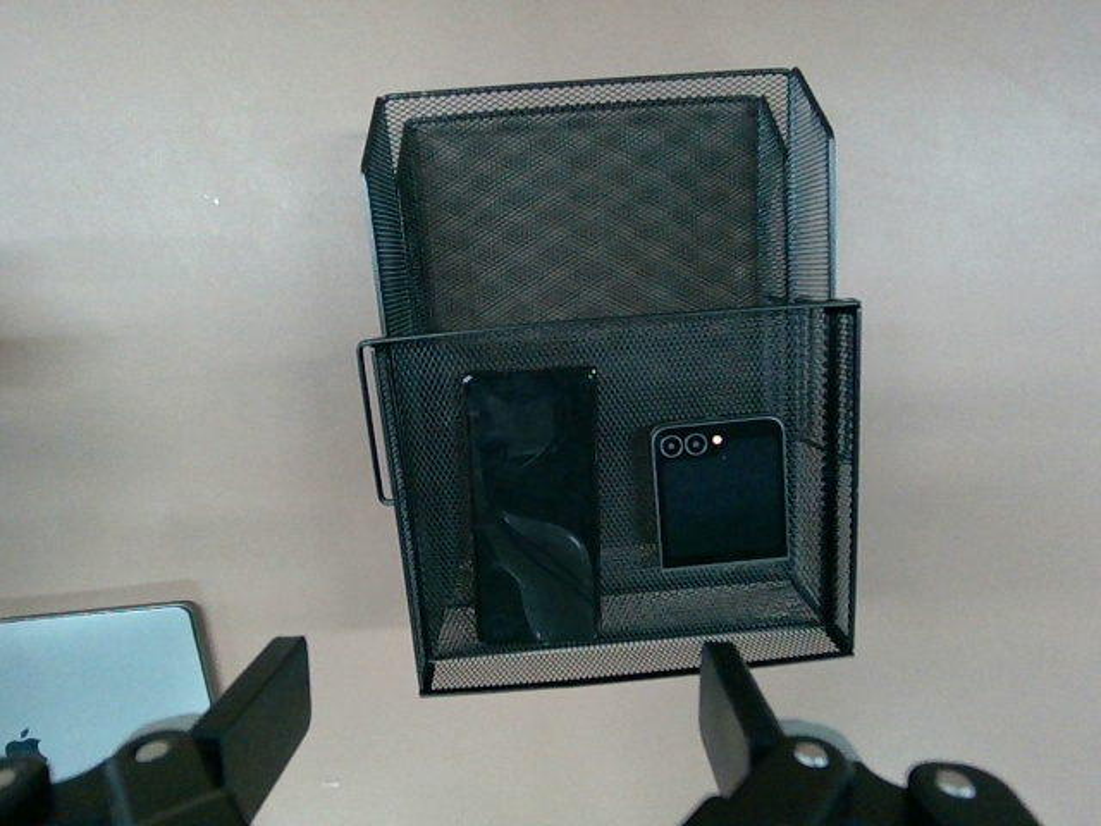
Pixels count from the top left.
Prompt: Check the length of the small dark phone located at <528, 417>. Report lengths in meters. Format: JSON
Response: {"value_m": 0.154}

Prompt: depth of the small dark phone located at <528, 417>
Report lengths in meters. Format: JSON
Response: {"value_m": 0.350}

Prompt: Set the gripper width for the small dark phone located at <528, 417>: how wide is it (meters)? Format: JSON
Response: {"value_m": 0.068}

